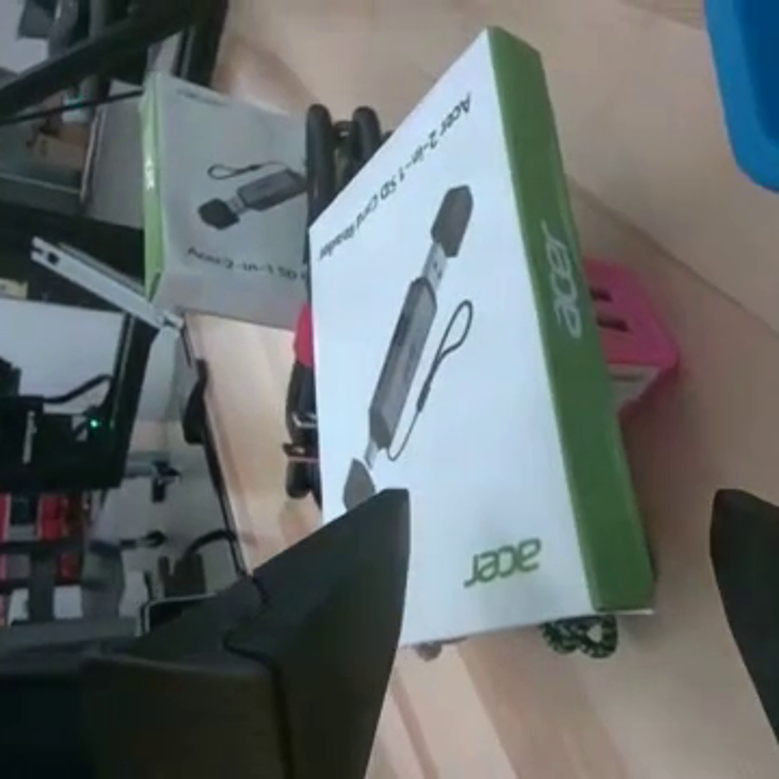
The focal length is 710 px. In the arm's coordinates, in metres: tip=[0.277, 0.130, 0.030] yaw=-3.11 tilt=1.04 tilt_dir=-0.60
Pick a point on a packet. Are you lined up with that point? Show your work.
Packet: at (449, 371)
Spot straight below the gripper: (571, 515)
Error right in the image ≈ -0.032 m
Error up in the image ≈ 0.028 m
Image right, in the arm's axes = (cos(yaw), sin(yaw)) = (cos(-3.11), sin(-3.11)) = (-1.000, -0.032)
Image up, in the arm's axes = (-sin(yaw), cos(yaw)) = (0.032, -1.000)
Move = error right × image right + error up × image up = -0.032 × (-1.000, -0.032) + 0.028 × (0.032, -1.000) = (0.033, -0.027) m
Target = tip + move = (0.277, 0.130) + (0.033, -0.027) = (0.310, 0.103) m
Length of the move = √(0.033² + (-0.027)²) = 0.043 m
Lined up (within 0.02 m)? 0.043 ≥ 0.02, so no
